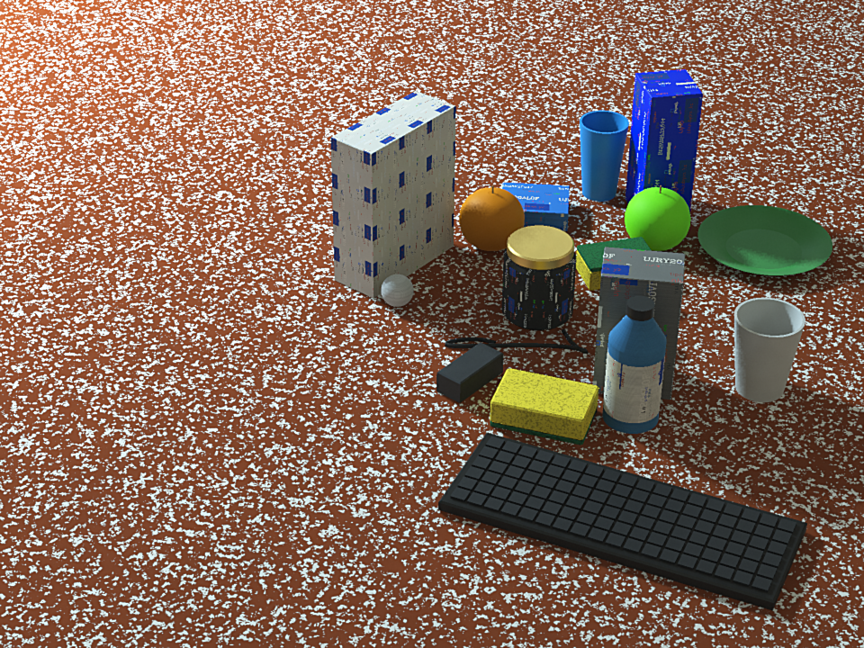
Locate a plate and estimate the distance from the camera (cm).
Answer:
[765, 239], 227.1 cm

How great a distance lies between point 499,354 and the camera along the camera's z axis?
6.599ft

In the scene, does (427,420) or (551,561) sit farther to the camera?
(427,420)

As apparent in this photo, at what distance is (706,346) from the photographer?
2078mm

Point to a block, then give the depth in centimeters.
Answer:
(470,373), 198.1 centimeters

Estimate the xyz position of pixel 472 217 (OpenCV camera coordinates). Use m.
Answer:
(0.052, -0.134, 2.207)

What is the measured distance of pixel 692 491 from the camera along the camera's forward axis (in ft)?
6.02

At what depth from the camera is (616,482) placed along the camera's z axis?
1847 mm

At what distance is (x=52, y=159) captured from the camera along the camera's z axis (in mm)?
2437

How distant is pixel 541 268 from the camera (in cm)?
205.0

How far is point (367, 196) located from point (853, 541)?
27.27 inches

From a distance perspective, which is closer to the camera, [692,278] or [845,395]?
[845,395]

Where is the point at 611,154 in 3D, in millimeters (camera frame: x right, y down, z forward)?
(237, -224, 2309)

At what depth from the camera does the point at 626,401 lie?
1916 mm

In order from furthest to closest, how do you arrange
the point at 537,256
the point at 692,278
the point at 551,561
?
the point at 692,278, the point at 537,256, the point at 551,561

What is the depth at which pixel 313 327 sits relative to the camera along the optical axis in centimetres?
210.5

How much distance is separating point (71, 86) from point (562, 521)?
120.5cm

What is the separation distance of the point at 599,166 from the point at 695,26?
598 mm

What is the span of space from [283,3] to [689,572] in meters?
1.47
